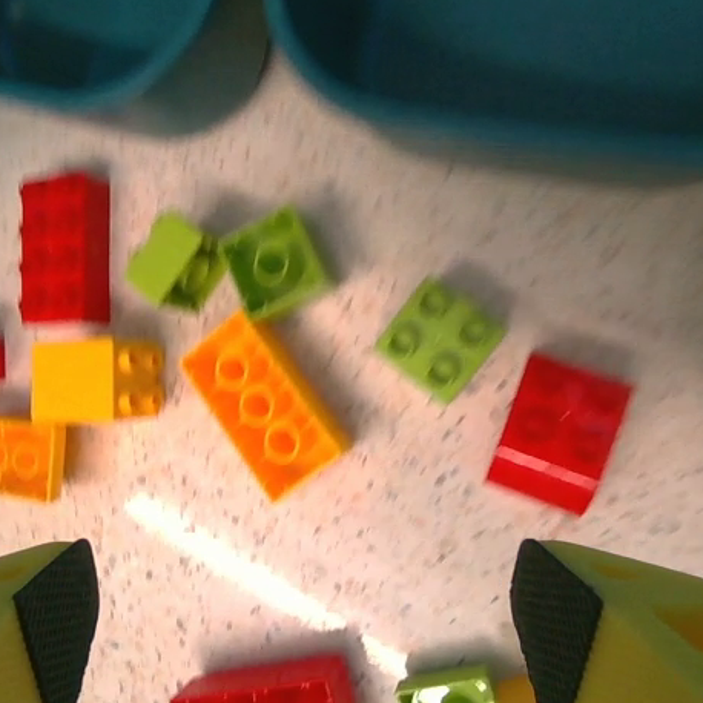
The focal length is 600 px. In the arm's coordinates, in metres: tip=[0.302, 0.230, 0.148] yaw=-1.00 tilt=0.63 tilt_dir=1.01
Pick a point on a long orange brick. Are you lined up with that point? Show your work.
Long orange brick: pixel (263, 404)
Spot straight below the gripper: (412, 477)
Error right in the image ≈ -0.049 m
Error up in the image ≈ 0.027 m
Image right, in the arm's axes = (cos(yaw), sin(yaw)) = (cos(-1.00), sin(-1.00)) = (0.540, -0.841)
Image up, in the arm's axes = (-sin(yaw), cos(yaw)) = (0.841, 0.540)
Move = error right · image right + error up · image up = -0.049 · (0.540, -0.841) + 0.027 · (0.841, 0.540) = (-0.004, 0.056) m
Target = tip + move = (0.302, 0.230) + (-0.004, 0.056) = (0.298, 0.286) m
Length of the move = √((-0.004)² + 0.056²) = 0.056 m
Lined up (within 0.02 m)? 0.056 ≥ 0.02, so no
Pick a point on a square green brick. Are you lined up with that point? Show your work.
Square green brick: pixel (439, 338)
Spot straight below the gripper: (412, 477)
Error right in the image ≈ 0.013 m
Error up in the image ≈ 0.048 m
Image right, in the arm's axes = (cos(yaw), sin(yaw)) = (cos(-1.00), sin(-1.00)) = (0.540, -0.841)
Image up, in the arm's axes = (-sin(yaw), cos(yaw)) = (0.841, 0.540)
Move = error right · image right + error up · image up = 0.013 · (0.540, -0.841) + 0.048 · (0.841, 0.540) = (0.047, 0.015) m
Target = tip + move = (0.302, 0.230) + (0.047, 0.015) = (0.349, 0.245) m
Length of the move = √(0.047² + 0.015²) = 0.049 m
Lined up (within 0.02 m)? 0.049 ≥ 0.02, so no
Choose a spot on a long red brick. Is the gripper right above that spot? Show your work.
Long red brick: pixel (65, 247)
Spot straight below the gripper: (412, 477)
Error right in the image ≈ -0.137 m
Error up in the image ≈ 0.093 m
Image right, in the arm's axes = (cos(yaw), sin(yaw)) = (cos(-1.00), sin(-1.00)) = (0.540, -0.841)
Image up, in the arm's axes = (-sin(yaw), cos(yaw)) = (0.841, 0.540)
Move = error right · image right + error up · image up = -0.137 · (0.540, -0.841) + 0.093 · (0.841, 0.540) = (0.004, 0.165) m
Target = tip + move = (0.302, 0.230) + (0.004, 0.165) = (0.306, 0.395) m
Length of the move = √(0.004² + 0.165²) = 0.165 m
Lined up (within 0.02 m)? 0.165 ≥ 0.02, so no
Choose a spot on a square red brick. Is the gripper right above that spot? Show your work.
Square red brick: pixel (562, 430)
Spot straight below the gripper: (412, 477)
Error right in the image ≈ 0.049 m
Error up in the image ≈ 0.017 m
Image right, in the arm's axes = (cos(yaw), sin(yaw)) = (cos(-1.00), sin(-1.00)) = (0.540, -0.841)
Image up, in the arm's axes = (-sin(yaw), cos(yaw)) = (0.841, 0.540)
Move = error right · image right + error up · image up = 0.049 · (0.540, -0.841) + 0.017 · (0.841, 0.540) = (0.041, -0.032) m
Target = tip + move = (0.302, 0.230) + (0.041, -0.032) = (0.343, 0.198) m
Length of the move = √(0.041² + (-0.032)²) = 0.052 m
Lined up (within 0.02 m)? 0.052 ≥ 0.02, so no
